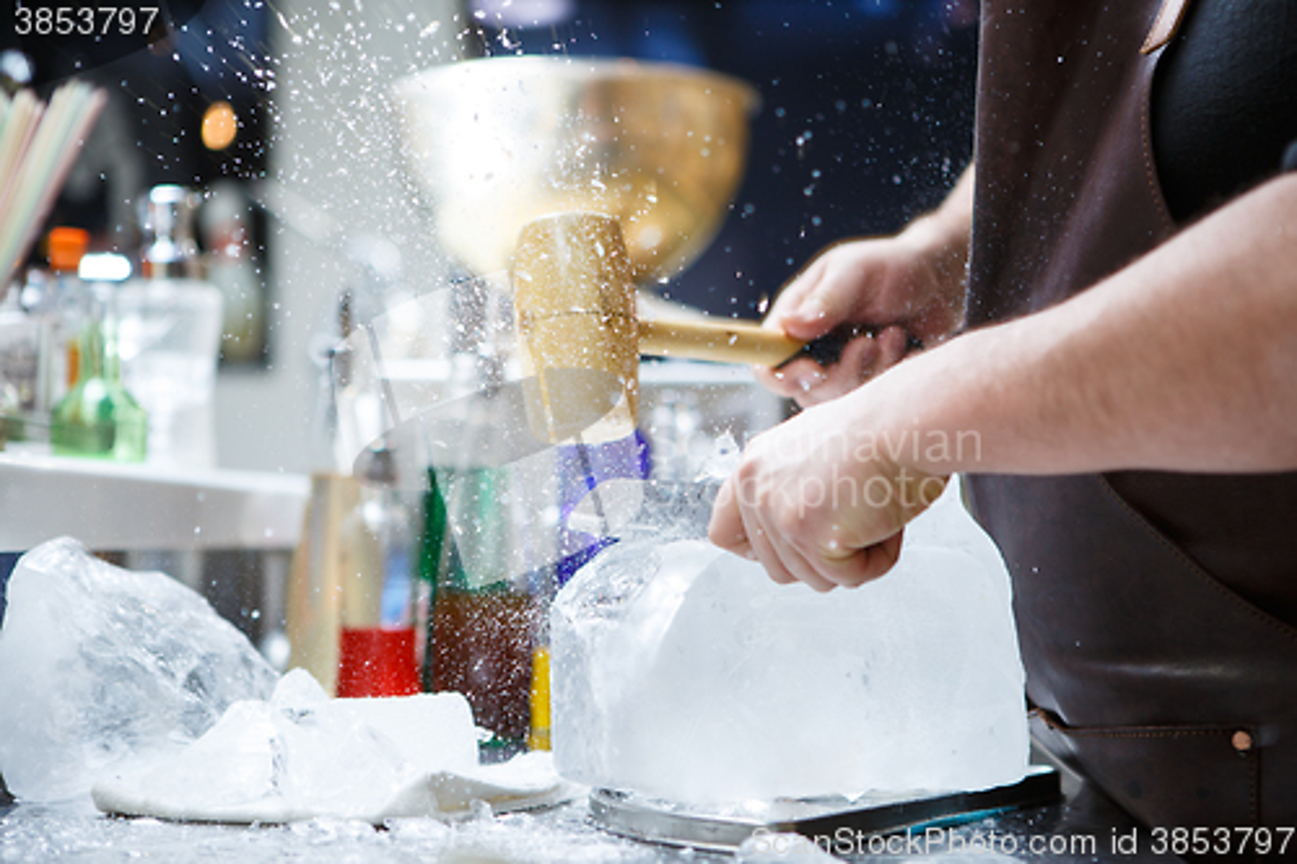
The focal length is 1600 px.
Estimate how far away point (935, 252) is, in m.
1.213
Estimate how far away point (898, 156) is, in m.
1.207
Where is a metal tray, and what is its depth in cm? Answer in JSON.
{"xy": [813, 813], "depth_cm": 85.9}
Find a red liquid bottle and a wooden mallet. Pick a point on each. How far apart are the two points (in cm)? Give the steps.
Red liquid bottle: pixel (377, 592), depth: about 130.4 cm
Wooden mallet: pixel (603, 330), depth: about 102.2 cm
Offset across the image: about 27.5 cm
Depth offset = 130.4 - 102.2 = 28.2 cm
Distance = sqrt(offset across the image^2 + depth offset^2) = sqrt(27.5^2 + 28.2^2) = 39.4 cm
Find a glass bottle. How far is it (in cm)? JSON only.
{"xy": [478, 608], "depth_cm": 117.5}
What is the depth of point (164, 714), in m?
1.011
